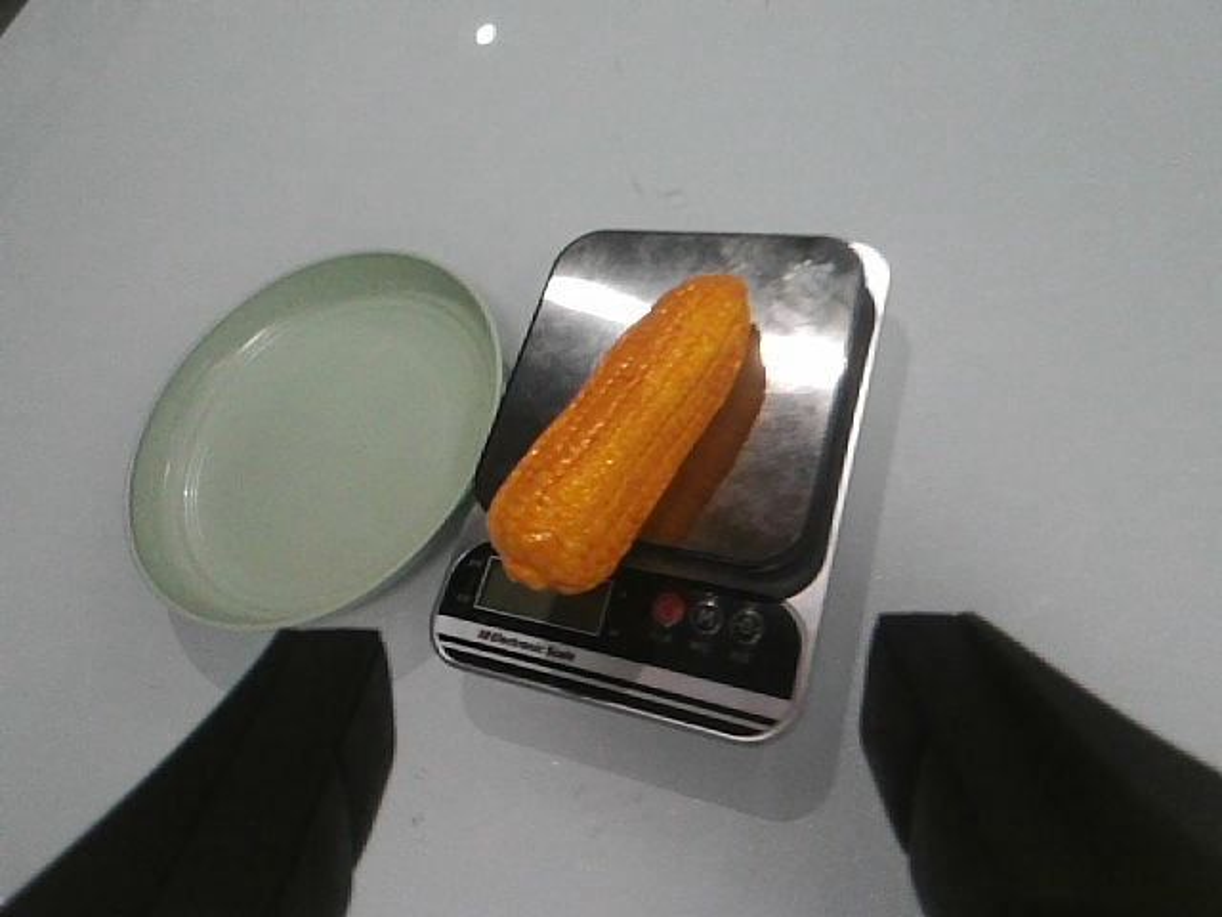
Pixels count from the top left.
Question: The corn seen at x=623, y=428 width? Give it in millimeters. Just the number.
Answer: 44

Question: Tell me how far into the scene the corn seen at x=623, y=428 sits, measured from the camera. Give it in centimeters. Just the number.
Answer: 31.7

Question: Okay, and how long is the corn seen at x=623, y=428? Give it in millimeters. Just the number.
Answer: 134

